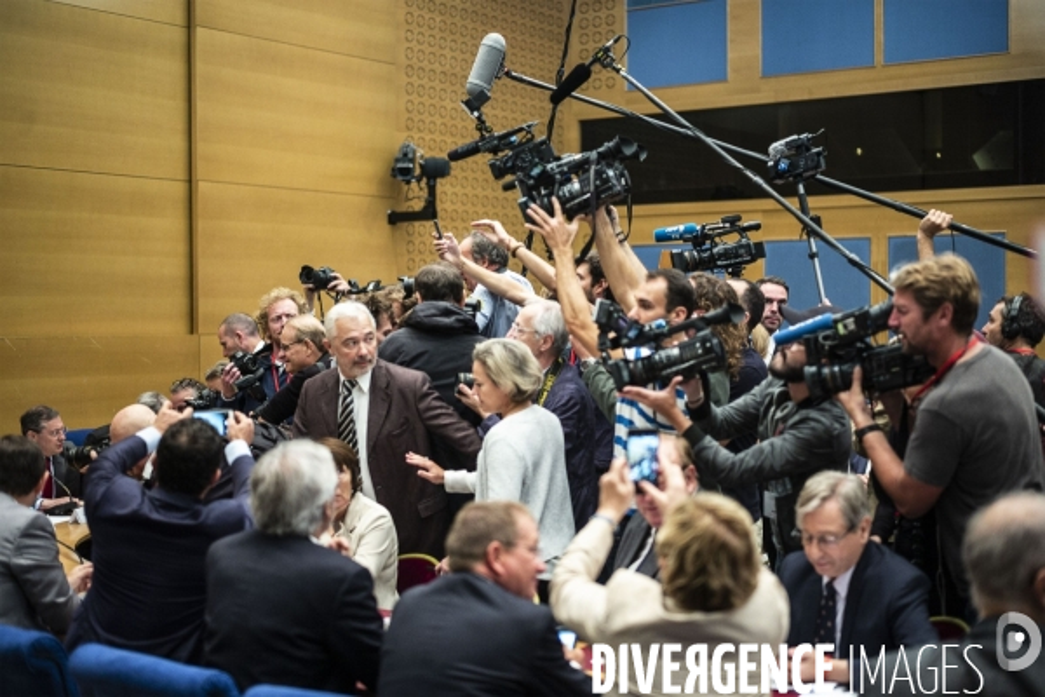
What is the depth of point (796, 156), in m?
4.65
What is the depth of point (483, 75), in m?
4.69
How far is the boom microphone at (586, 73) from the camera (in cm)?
457.4
